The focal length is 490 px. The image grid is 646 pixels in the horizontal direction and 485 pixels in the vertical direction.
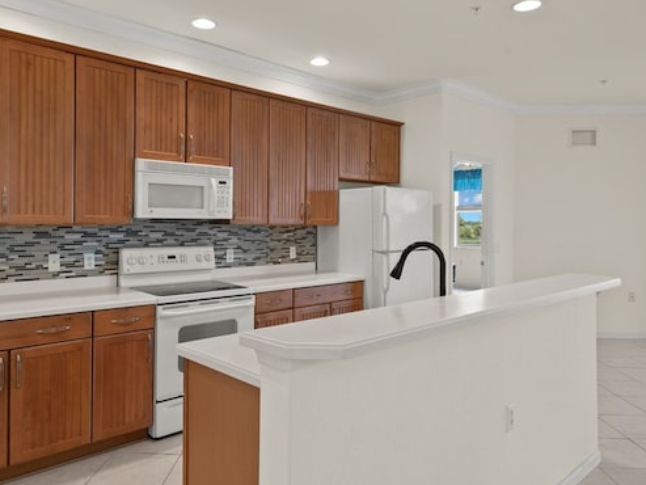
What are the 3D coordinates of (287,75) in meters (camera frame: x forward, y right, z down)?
(4.33, -0.32, -1.51)

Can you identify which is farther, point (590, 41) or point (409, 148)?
point (409, 148)

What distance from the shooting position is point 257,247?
166 inches

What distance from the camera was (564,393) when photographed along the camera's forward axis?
2518mm

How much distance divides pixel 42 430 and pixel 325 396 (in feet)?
6.54

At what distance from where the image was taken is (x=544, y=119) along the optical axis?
233 inches

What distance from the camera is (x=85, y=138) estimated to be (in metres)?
2.88

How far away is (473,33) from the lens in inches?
138

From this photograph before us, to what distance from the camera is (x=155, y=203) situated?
3.20m

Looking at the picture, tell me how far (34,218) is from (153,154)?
0.84 meters

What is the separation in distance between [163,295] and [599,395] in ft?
11.3

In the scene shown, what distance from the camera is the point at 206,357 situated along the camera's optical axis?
1577 mm

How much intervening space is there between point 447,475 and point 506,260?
4.50 metres

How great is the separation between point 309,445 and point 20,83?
2.56 metres

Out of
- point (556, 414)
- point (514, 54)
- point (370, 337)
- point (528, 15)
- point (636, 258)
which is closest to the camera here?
point (370, 337)

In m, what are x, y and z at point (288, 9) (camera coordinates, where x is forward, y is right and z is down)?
(3.09, -0.22, -1.50)

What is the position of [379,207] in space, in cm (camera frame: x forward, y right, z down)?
(418, 48, -30)

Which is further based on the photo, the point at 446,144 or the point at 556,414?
the point at 446,144

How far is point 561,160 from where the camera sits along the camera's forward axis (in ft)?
19.6

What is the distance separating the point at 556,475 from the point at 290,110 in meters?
3.09

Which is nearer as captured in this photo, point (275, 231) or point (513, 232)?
point (275, 231)

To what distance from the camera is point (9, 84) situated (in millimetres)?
2576

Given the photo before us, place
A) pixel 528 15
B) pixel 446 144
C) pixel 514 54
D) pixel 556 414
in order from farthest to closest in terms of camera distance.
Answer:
pixel 446 144 → pixel 514 54 → pixel 528 15 → pixel 556 414
